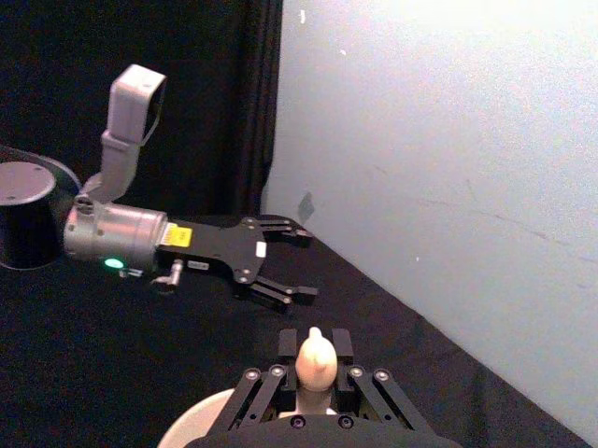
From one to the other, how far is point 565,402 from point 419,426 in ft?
1.270

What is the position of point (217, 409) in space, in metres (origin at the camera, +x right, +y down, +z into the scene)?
(-0.055, 0.129, 0.255)

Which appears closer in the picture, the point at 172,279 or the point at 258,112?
the point at 172,279

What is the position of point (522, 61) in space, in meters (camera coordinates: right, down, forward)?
(0.251, -0.182, 0.405)

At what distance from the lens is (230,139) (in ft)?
3.115

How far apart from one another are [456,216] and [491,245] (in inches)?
2.40

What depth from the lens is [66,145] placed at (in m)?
0.786

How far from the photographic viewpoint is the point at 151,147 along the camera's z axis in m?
0.865

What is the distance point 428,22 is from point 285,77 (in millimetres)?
437

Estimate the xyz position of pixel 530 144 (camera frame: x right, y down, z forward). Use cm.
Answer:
(25.7, -8.8, 40.2)

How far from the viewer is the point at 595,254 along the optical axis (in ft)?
1.161

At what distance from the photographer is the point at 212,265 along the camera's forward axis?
0.336 m

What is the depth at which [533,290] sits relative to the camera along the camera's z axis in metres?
0.406

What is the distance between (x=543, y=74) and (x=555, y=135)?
6.8 centimetres

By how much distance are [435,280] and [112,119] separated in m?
0.453

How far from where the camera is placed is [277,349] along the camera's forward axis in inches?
16.77

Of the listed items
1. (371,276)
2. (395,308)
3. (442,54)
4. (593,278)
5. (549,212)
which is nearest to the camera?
(593,278)

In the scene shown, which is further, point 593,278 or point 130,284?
point 130,284

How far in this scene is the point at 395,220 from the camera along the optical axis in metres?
0.589

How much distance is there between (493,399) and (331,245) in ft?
1.364

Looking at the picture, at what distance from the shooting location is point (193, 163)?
0.927 meters

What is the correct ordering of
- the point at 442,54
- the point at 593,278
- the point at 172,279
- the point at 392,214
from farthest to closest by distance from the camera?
1. the point at 392,214
2. the point at 442,54
3. the point at 593,278
4. the point at 172,279

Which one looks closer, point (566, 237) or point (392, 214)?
point (566, 237)
